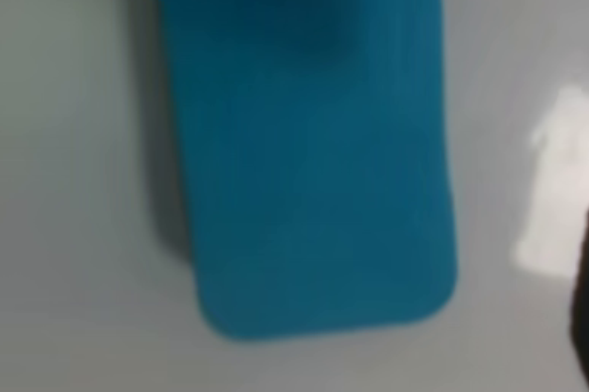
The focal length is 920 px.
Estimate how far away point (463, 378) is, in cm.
20.5
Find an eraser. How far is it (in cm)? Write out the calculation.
Location: (298, 18)
Endpoints: (163, 42), (442, 7)
Size in pixels = √((442 − 163)² + (42 − 7)²) = 281 px
Real size ≈ 5.1 cm
Distance from the camera = focal length × real size / size in pixels = 920 × 5.1 / 281 = 16.7 cm
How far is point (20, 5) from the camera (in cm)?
18.1
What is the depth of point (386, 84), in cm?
17.1
